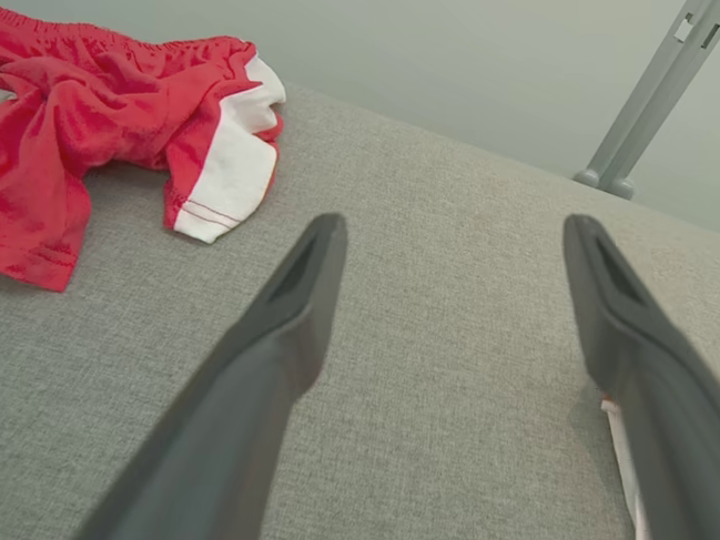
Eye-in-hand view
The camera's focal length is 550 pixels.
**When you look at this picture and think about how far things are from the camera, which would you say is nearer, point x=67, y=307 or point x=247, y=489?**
point x=247, y=489

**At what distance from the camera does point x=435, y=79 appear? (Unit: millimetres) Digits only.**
735

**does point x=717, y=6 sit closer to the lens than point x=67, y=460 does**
no

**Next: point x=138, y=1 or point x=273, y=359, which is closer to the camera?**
point x=273, y=359

